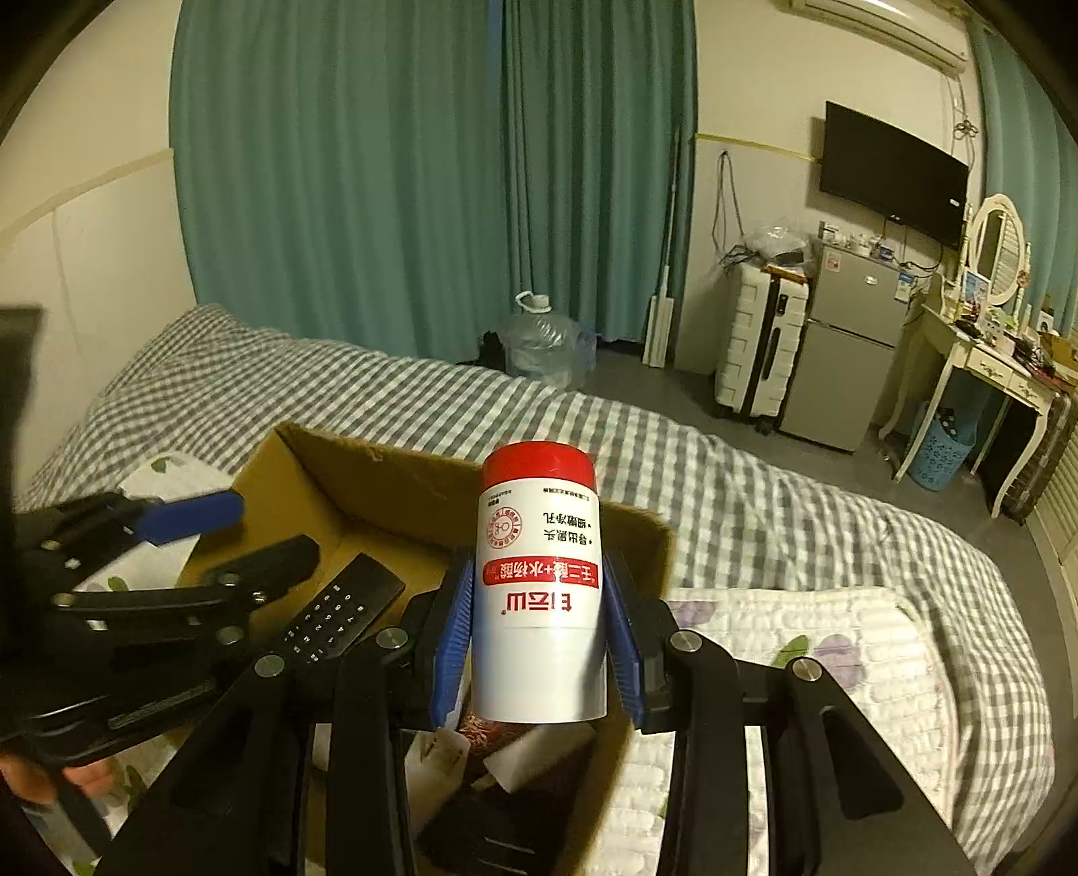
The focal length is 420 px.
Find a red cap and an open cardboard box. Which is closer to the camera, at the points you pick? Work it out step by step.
Red cap: at (539, 463), depth: about 11.2 cm
Open cardboard box: at (317, 459), depth: about 21.6 cm
Depths: 11.2 < 21.6
Closer: red cap
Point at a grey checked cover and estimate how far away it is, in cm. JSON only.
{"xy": [740, 486], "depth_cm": 31.3}
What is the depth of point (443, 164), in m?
1.349
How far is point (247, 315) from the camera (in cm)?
90.2
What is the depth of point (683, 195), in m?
1.518
